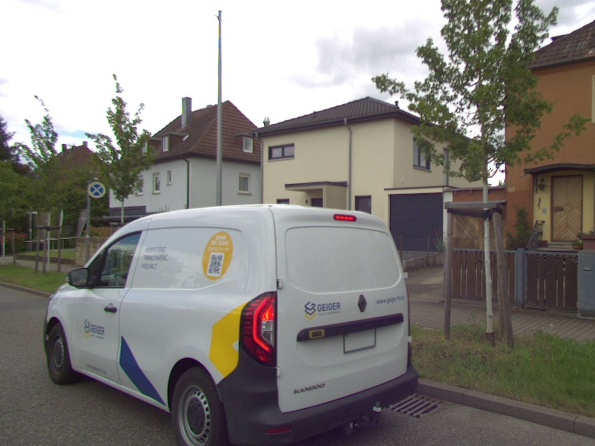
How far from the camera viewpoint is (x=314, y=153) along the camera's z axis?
79.7 feet

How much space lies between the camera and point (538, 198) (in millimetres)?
15493

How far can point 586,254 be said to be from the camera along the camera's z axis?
731 centimetres

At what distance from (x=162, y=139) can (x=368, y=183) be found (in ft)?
65.8

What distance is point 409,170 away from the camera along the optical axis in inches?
874

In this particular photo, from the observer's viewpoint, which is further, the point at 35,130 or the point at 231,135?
the point at 231,135

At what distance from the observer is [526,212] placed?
14861 millimetres

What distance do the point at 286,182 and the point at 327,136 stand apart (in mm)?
3424

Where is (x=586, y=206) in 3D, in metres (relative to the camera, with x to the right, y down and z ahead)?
(9.36, -0.52, 14.50)

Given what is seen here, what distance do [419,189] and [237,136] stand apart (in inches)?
776

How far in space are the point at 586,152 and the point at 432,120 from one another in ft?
38.9

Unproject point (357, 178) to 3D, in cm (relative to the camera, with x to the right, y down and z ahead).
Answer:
(288, -205, 2242)

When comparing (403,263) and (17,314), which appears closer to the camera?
(403,263)

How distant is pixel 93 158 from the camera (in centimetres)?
6104

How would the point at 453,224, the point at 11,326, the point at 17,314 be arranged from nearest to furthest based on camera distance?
the point at 11,326 < the point at 17,314 < the point at 453,224

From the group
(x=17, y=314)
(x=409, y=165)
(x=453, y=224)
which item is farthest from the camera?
(x=409, y=165)

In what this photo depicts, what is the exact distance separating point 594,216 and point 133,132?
14211mm

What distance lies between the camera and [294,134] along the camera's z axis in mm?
25164

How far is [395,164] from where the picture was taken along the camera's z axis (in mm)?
21255

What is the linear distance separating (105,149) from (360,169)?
38.4 feet

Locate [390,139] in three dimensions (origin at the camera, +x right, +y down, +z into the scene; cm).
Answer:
(422, -370, 2123)

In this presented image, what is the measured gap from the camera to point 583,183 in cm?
1463

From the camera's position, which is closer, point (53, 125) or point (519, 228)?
point (519, 228)
